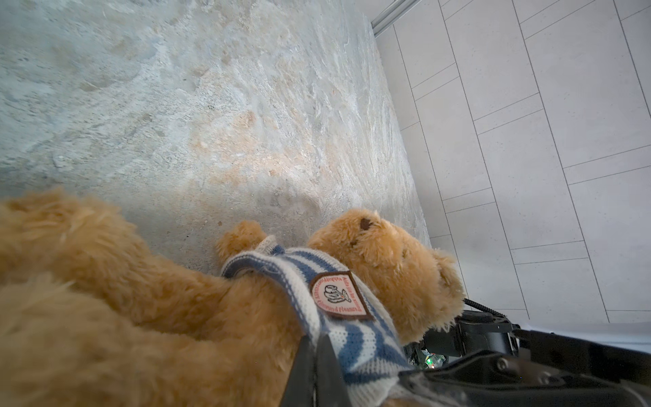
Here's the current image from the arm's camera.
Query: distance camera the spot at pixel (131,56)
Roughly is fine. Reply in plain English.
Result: Around 7 in.
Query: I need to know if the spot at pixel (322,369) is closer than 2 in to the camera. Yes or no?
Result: no
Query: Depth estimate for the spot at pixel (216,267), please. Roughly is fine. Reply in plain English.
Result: Approximately 8 in.
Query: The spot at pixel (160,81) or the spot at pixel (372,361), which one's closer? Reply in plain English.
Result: Closer: the spot at pixel (372,361)
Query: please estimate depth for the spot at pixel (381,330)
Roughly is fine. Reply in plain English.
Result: That's 5 in.
